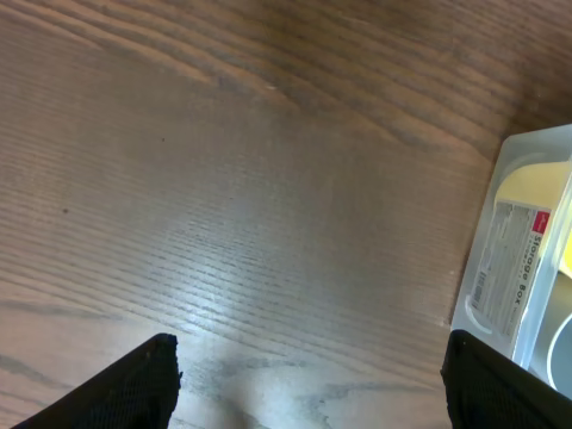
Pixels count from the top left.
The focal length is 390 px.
How much distance separates the camera from pixel (373, 334), in cm? Roughly is fine. Digits only. Answer: 30
Report the depth value at pixel (109, 358). (Unit: cm) Roughly is fine. Digits only. Answer: 30
Can you tell how far pixel (45, 143) is from the camera, in cm? Roughly is fine. Digits only. Answer: 27
what is distance of pixel (33, 222) to the camera
(Unit: cm) Roughly is fine. Digits only. Answer: 28
Estimate the distance from the camera to pixel (310, 380). (Unit: cm) Roughly is fine. Digits only. Answer: 31
How far is pixel (193, 368) from where the picture was taken, in cm? Roughly is fine. Digits only. Answer: 30
